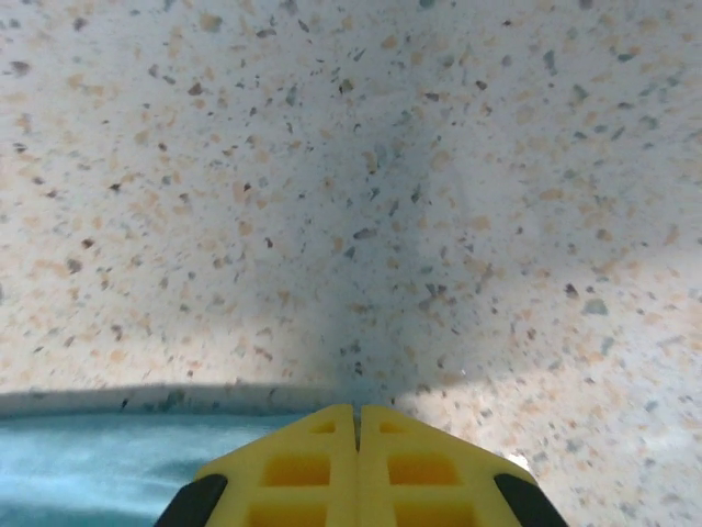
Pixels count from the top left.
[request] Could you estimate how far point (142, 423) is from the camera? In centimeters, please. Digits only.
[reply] 10.1
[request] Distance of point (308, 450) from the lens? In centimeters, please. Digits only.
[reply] 7.0
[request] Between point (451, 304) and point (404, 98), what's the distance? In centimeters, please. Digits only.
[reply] 4.5
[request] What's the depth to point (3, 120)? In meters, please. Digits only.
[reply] 0.089
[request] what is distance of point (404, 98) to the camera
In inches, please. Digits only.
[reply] 3.4
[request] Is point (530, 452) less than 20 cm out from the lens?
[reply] yes
